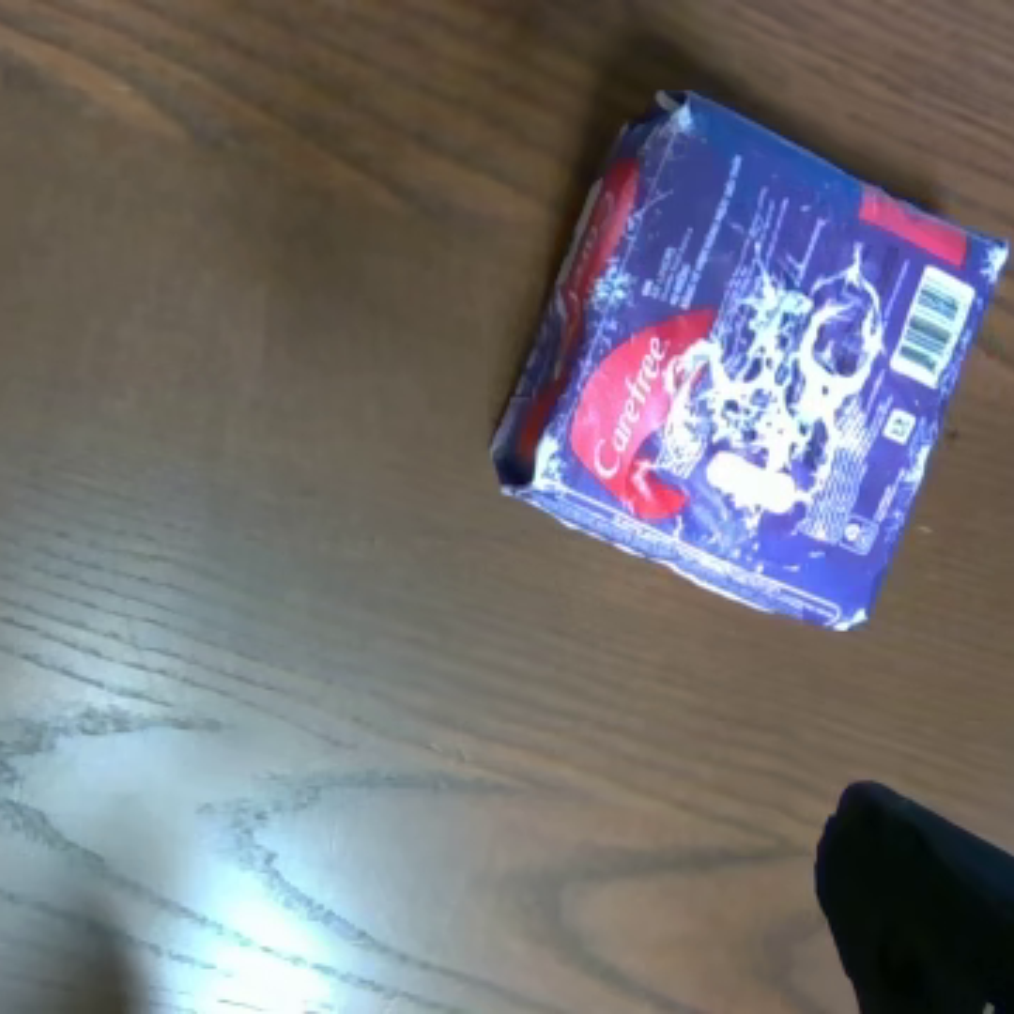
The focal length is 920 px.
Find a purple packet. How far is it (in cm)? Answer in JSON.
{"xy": [722, 421], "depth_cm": 26.1}
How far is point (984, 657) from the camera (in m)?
0.347
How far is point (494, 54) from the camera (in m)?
0.301
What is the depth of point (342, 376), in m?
0.306
